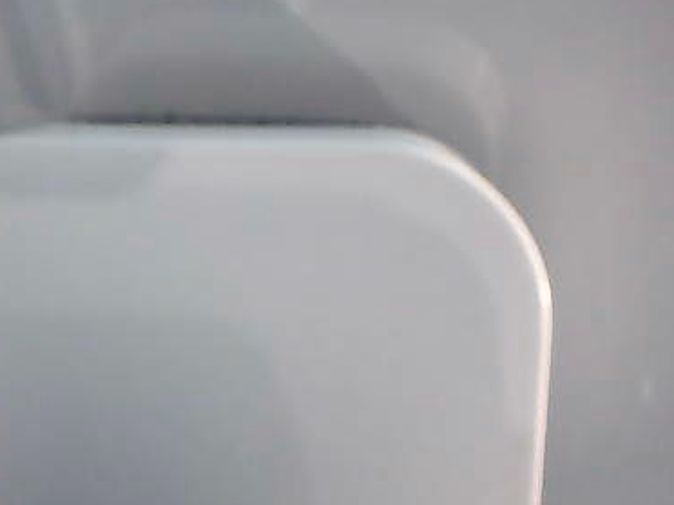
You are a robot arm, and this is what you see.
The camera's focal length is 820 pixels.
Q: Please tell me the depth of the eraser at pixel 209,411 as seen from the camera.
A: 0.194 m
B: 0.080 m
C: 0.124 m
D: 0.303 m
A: B
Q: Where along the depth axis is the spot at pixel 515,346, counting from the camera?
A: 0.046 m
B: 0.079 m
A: B
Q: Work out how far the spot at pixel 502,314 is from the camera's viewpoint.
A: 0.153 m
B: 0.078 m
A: B
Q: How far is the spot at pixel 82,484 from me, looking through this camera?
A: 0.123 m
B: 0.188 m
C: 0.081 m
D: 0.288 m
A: C
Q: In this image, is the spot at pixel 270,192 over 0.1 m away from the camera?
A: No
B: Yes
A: A
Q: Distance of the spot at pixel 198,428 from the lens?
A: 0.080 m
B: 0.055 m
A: A
